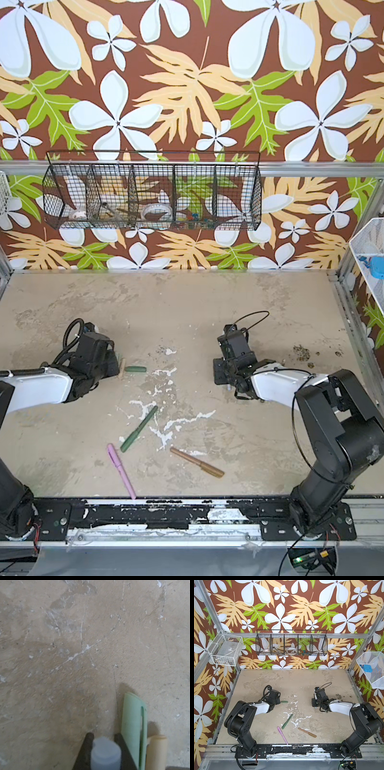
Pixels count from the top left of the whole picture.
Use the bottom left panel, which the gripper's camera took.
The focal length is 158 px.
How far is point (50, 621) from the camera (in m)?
0.12
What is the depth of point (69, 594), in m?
0.14
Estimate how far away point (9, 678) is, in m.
0.11
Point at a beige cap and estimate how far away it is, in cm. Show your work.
Location: (156, 758)
Edge pixels: (145, 764), (165, 766)
Size in the image = sqrt((165 - 145)^2 + (766 - 764)^2) = 20 px
Physical size: about 1.4 cm
Depth = focal length * physical size / size in the image = 158 * 1.4 / 20 = 11.1 cm
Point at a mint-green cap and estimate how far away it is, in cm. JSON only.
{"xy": [133, 727], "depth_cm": 10.8}
